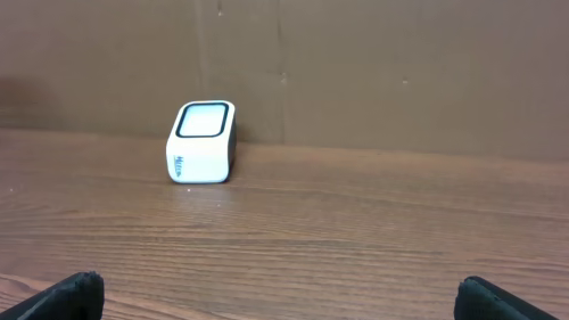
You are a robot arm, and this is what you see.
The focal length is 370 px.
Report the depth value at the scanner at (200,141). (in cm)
Estimated at 52.0 centimeters.

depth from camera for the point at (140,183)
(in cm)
Somewhere near 54.6 centimeters.

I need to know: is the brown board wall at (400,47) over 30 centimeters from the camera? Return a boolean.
True

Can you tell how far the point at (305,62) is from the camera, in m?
That's 0.589 meters.

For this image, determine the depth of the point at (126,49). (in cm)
Around 66.0 centimeters.

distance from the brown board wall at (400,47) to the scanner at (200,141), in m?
Straight line: 0.322 meters.

